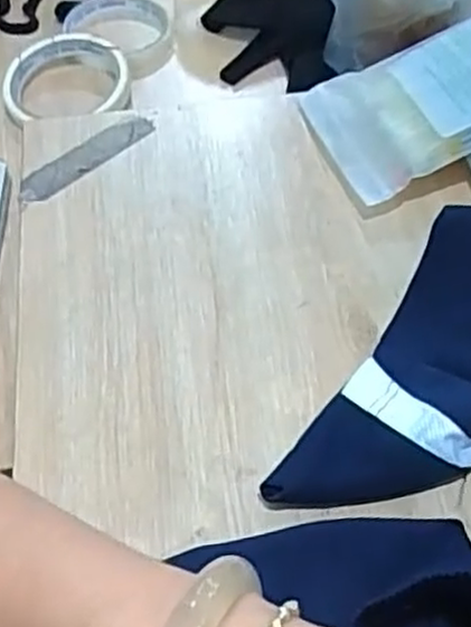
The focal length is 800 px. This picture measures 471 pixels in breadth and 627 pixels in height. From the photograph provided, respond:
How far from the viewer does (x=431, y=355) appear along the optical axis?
1.332 ft

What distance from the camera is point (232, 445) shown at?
16.05 inches

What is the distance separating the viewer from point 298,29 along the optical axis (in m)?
0.633

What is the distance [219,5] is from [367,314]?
351mm

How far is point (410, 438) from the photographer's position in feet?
1.256

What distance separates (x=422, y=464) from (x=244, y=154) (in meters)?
0.245

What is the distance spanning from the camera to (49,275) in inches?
19.40

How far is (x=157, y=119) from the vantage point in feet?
1.802

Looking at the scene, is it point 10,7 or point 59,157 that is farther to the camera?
point 10,7

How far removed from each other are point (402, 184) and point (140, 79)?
27.4cm

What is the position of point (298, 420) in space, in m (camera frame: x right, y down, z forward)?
(0.033, 0.056, 0.409)

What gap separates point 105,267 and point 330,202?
0.469 feet

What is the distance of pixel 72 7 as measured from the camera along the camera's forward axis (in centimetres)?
69.0

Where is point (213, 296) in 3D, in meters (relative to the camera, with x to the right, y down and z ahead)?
(-0.012, -0.009, 0.461)

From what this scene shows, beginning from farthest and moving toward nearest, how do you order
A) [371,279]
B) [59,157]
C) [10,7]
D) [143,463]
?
[10,7] → [59,157] → [371,279] → [143,463]

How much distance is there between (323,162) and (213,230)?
0.289ft

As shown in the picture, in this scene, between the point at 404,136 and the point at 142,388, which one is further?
the point at 404,136

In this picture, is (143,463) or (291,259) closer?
(143,463)

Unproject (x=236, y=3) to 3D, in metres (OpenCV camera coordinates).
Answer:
(0.003, -0.263, 0.689)

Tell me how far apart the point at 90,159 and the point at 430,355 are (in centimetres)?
26.0

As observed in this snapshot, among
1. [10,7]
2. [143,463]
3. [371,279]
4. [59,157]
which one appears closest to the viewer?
[143,463]

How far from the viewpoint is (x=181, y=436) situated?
0.411 metres

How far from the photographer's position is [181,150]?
535 mm
